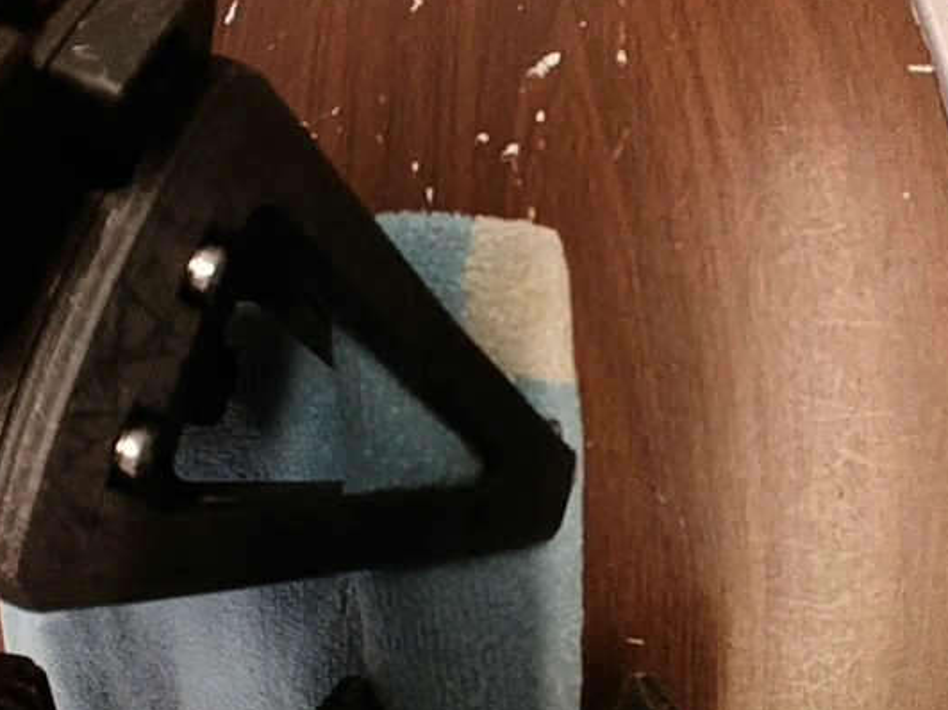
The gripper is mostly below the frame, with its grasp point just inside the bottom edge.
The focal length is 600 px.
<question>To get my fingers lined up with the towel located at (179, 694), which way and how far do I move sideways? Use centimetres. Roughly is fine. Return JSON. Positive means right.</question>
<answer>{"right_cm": -7}</answer>
